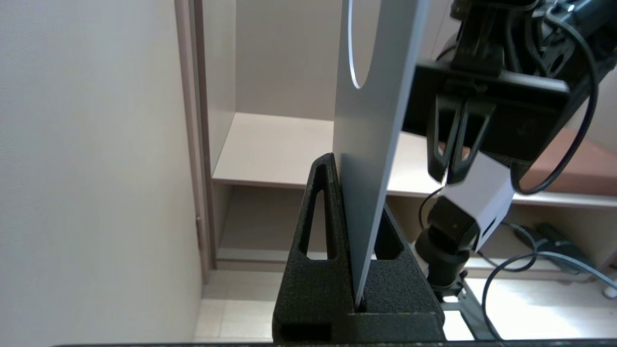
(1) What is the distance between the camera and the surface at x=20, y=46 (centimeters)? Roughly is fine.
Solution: 24 cm
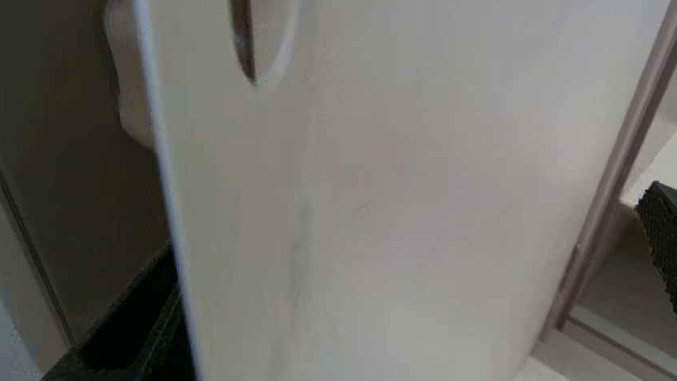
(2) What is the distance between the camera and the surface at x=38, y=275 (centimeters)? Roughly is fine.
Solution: 14 cm
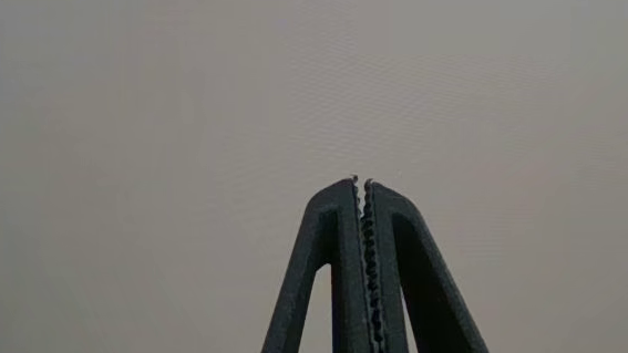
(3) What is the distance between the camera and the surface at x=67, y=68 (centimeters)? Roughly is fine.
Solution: 42 cm
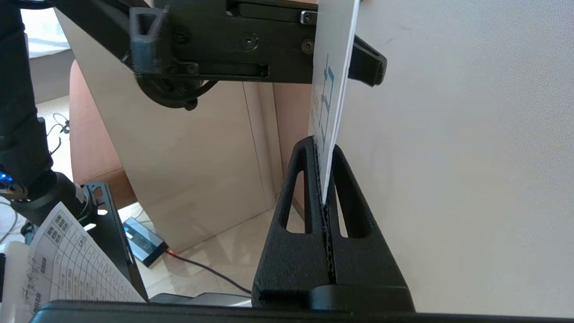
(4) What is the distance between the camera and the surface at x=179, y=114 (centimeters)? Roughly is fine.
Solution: 73 cm
